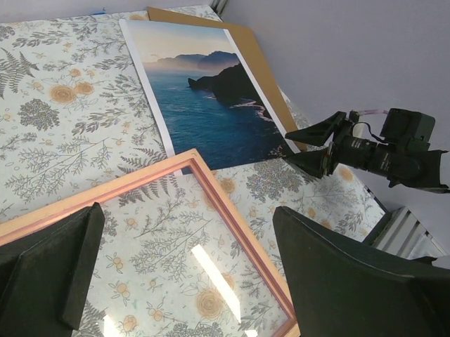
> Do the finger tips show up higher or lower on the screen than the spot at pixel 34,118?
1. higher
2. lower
2
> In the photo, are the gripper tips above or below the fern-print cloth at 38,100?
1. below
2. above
1
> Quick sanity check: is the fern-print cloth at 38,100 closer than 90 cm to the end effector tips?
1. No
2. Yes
2
